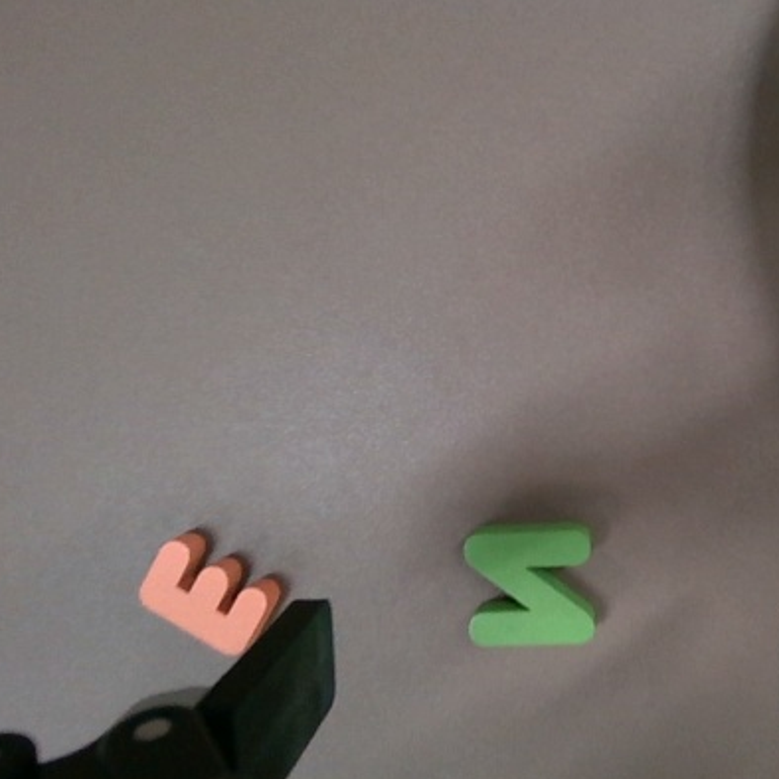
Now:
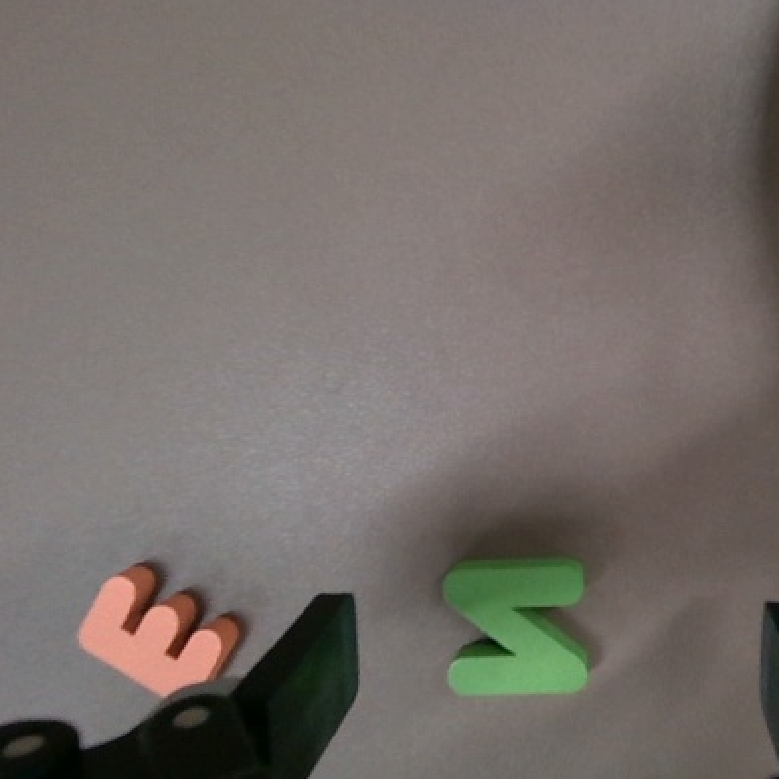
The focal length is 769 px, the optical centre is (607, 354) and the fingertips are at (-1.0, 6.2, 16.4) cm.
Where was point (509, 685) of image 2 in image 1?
[523, 636]
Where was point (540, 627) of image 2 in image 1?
[551, 585]
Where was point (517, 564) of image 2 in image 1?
[530, 529]
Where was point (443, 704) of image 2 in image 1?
[465, 655]
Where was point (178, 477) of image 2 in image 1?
[225, 452]
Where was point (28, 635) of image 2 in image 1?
[94, 594]
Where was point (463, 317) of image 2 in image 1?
[480, 306]
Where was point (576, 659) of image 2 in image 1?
[584, 614]
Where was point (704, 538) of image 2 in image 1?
[701, 506]
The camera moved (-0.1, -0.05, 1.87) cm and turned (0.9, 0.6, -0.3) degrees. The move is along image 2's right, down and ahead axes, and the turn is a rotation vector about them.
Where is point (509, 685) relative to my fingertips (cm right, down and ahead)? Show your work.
Same point in image 1: (523, 636)
Lens distortion: small
With the camera's turn undone = (523, 636) rotated by (-0.9, -0.6, 0.3) degrees = (513, 650)
Parallax in y = 650 − 685 = -35 px
Pixels from centre = 650 − 354 = 296 px
Depth = (focal length × move down − pixels from centre × move ahead) ÷ parallax = (769 × (-0.05) − 296 × 1.87) ÷ (-35) = (-38.45 − 553.52) ÷ (-35) = -591.97 ÷ (-35) = 16.9 cm
Right of the camera = (x − centre x) × depth ÷ focal length = (509 − 607) × 16.9 ÷ 769 = -2.2 cm
Down from the camera = (y − centre y) × depth ÷ focal length = (685 − 354) × 16.9 ÷ 769 = 7.3 cm
Offset = (right, down, depth) − fingertips = (-2.2, 7.3, 16.9) − (-1.0, 6.2, 16.4) = (-1.2, 1.1, 0.5) cm
Would closing now pinch that exact spot? maybe
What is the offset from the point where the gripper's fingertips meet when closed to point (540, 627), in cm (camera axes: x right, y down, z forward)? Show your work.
Same point in image 1: (551, 585)
Lens distortion: small
With the camera's turn undone = (551, 585) rotated by (-0.9, -0.6, 0.3) degrees = (541, 598)
Parallax in y = 598 − 627 = -29 px
Pixels from centre = 598 − 354 = 244 px
Depth = (focal length × move down − pixels from centre × move ahead) ÷ parallax = (769 × (-0.05) − 244 × 1.87) ÷ (-29) = (-38.45 − 456.28) ÷ (-29) = -494.73 ÷ (-29) = 17.1 cm
Right of the camera = (x − centre x) × depth ÷ focal length = (540 − 607) × 17.1 ÷ 769 = -1.5 cm
Down from the camera = (y − centre y) × depth ÷ focal length = (627 − 354) × 17.1 ÷ 769 = 6.1 cm
Offset = (right, down, depth) − fingertips = (-1.5, 6.1, 17.1) − (-1.0, 6.2, 16.4) = (-0.5, -0.1, 0.7) cm
Would closing now pinch that exact spot? maybe
